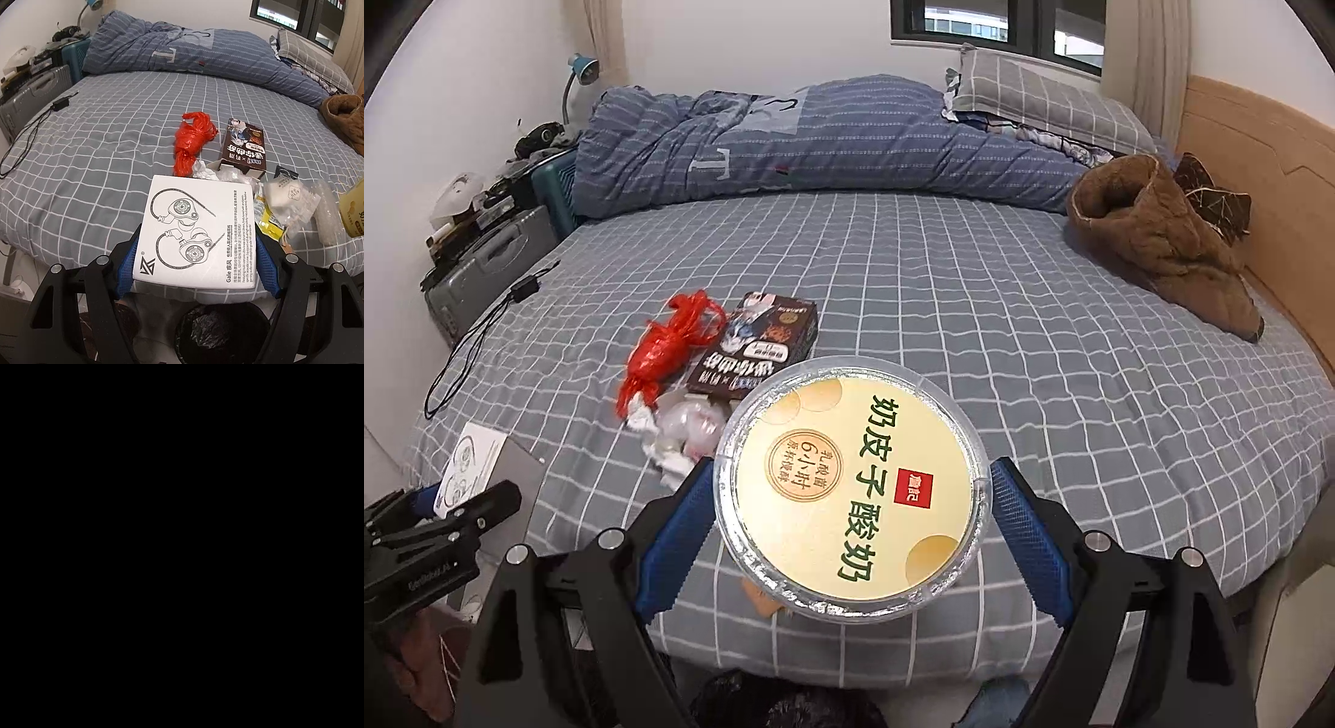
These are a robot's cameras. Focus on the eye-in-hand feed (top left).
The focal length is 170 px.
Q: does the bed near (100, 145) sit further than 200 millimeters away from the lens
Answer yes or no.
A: Yes.
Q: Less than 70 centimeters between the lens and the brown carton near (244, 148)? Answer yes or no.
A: Yes.
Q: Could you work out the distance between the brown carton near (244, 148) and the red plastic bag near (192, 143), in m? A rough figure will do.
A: 0.11 meters or so.
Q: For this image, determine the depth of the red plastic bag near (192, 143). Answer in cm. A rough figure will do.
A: Close to 33 centimeters.
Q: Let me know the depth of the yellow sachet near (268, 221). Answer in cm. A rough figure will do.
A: Its depth is about 26 centimeters.
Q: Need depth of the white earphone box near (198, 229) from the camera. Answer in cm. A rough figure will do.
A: It's 10 centimeters away.
